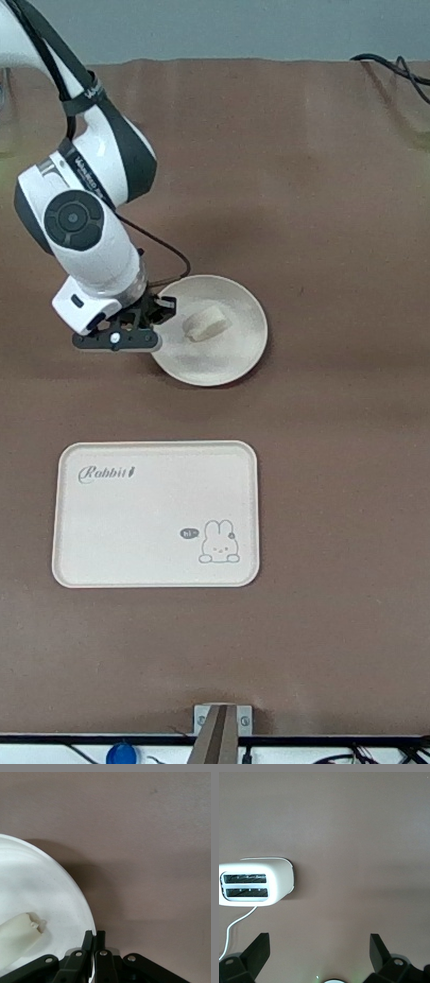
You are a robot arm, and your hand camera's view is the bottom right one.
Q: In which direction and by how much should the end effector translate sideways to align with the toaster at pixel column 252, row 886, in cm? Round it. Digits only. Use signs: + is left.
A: 22
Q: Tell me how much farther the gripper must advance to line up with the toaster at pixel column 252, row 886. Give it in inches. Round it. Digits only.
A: 14
